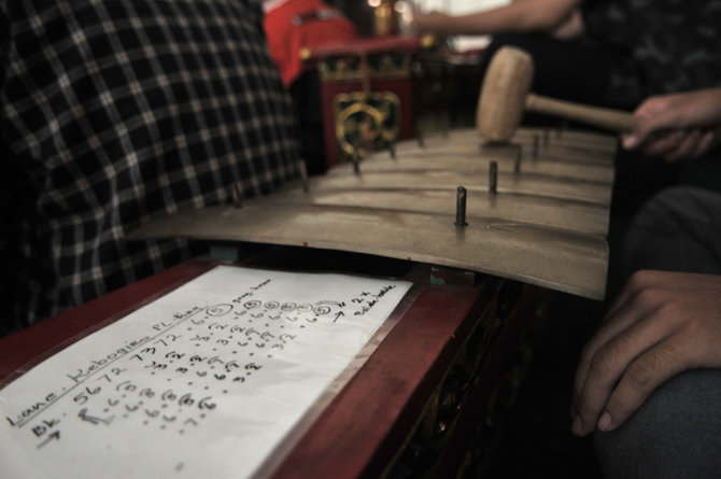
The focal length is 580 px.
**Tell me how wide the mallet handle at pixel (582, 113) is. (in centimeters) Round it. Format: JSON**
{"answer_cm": 2}

